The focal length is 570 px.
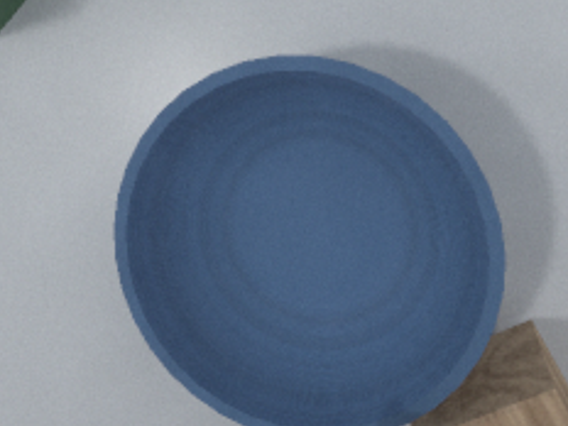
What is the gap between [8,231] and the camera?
169mm

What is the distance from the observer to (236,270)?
0.483 feet

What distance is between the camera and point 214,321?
0.14 metres

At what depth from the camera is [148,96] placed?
0.15 meters

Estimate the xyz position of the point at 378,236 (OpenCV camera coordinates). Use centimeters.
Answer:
(2.3, 0.5, 13.6)

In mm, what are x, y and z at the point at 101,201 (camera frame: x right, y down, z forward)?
(-49, -4, 159)

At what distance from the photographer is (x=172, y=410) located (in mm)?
170

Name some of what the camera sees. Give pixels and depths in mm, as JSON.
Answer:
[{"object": "bowl", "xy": [309, 248], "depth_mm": 141}]

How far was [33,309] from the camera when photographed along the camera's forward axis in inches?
6.86

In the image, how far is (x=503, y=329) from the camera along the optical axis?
138 mm

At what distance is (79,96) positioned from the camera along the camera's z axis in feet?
0.50
